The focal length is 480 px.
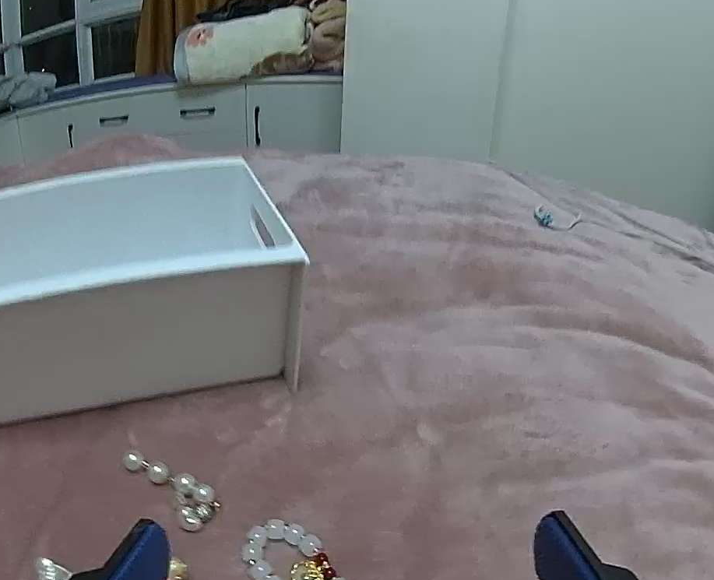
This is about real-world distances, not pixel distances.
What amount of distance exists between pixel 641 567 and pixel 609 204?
22.50 inches

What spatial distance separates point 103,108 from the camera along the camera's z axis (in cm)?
154.1

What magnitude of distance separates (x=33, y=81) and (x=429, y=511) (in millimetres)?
2217

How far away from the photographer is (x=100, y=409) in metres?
0.268

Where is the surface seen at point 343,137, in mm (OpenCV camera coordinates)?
(-33, -401, 1208)

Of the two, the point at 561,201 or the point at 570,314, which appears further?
the point at 561,201

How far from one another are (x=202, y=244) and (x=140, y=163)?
12.25 inches

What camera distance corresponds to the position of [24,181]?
51.1cm

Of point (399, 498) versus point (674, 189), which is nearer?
point (399, 498)

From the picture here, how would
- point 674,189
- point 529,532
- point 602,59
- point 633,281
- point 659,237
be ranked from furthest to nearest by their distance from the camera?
point 674,189, point 602,59, point 659,237, point 633,281, point 529,532

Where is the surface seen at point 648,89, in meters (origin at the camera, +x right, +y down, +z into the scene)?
(0.773, -0.586, 1.045)

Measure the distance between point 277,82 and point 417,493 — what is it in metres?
1.479

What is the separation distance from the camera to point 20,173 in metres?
0.556

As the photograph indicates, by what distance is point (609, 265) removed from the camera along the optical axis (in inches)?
17.59

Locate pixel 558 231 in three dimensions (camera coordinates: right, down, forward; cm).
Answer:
(22.2, -7.2, 49.8)

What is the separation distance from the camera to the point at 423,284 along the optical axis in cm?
40.6

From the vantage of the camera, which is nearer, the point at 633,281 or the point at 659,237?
the point at 633,281

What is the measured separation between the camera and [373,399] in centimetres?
29.1

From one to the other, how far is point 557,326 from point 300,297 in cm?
21.7

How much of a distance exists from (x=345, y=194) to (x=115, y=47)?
2207 mm

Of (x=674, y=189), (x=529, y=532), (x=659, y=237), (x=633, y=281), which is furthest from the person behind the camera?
(x=674, y=189)

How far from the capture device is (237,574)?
0.189 m

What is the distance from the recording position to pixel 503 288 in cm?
40.6
